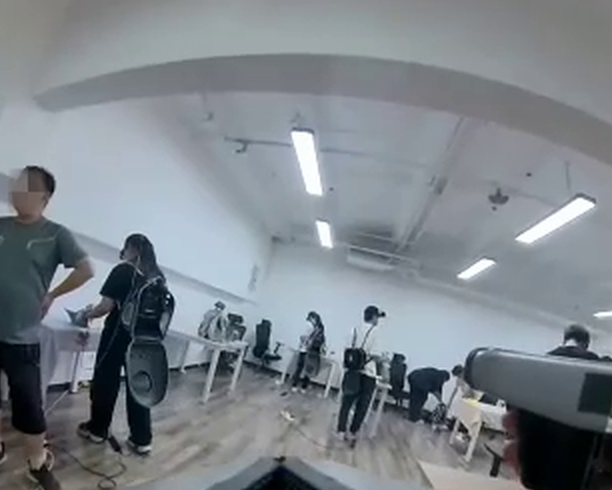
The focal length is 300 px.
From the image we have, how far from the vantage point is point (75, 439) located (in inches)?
55.65

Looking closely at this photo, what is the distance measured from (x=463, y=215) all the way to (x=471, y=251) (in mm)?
1565

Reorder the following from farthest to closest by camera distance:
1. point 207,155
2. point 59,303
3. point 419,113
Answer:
point 207,155
point 419,113
point 59,303

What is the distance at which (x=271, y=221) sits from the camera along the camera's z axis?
5.82m

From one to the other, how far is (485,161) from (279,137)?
219.4 cm

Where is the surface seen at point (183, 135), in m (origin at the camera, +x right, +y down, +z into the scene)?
(-1.293, -1.230, 3.082)

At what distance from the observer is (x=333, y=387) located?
5658 millimetres

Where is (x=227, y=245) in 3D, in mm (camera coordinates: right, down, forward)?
(-1247, -21, 4665)

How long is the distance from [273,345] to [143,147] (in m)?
4.46

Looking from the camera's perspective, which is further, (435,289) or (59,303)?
(435,289)

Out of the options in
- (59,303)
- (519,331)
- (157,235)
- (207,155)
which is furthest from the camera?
(519,331)

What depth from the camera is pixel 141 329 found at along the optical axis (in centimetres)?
169.6

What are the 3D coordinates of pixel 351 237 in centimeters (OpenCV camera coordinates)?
(88.1, -16.7, 593.3)

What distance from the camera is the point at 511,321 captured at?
17.731 feet

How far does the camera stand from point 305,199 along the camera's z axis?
4.94 meters

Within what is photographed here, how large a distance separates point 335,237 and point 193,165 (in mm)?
3320

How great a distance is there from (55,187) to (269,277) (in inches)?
194.90

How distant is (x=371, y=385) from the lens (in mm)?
3321

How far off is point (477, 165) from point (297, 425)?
11.890ft

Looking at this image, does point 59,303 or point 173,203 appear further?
point 173,203

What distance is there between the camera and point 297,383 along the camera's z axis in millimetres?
5186

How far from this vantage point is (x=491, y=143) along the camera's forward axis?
268.5 cm

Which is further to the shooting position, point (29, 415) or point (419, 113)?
point (419, 113)
